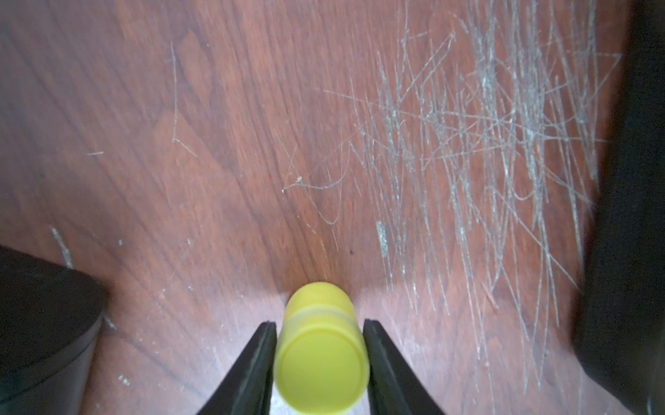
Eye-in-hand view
- How far apart are pixel (483, 209) and pixel (184, 74) in real space, point to point?
- 5.8 inches.
- Range to pixel (212, 236)?
- 4.3 inches.
- Estimate how far from the lens pixel (448, 90) is.
- 4.2 inches.
- Work out how far pixel (592, 175) is from the camera's viewpoint.
- 4.3 inches.
- Can you tell how far pixel (483, 209) is from the camera?
- 4.3 inches.
- I need to know if pixel (544, 62) is closer than 10 inches to the camera. (Y/N)
- Y.
- What is the depth value of pixel (289, 120)?
- 4.1 inches.
